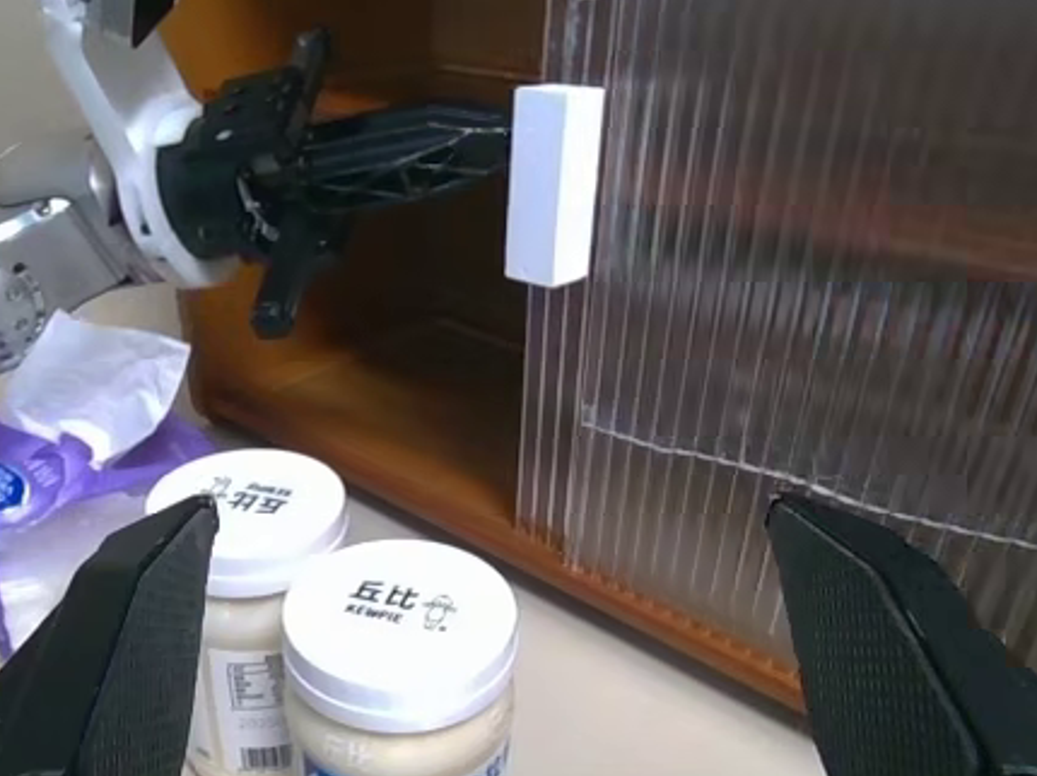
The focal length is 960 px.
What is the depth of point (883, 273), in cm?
24.1
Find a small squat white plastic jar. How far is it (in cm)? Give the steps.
Pixel: (396, 630)
Endpoints: (293, 738), (510, 738)
Size in the image = 510 − 293 = 217 px
Physical size ≈ 5.2 cm
Depth = focal length × physical size / size in the image = 960 × 5.2 / 217 = 23.0 cm
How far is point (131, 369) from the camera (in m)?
0.341
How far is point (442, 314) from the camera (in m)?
0.536
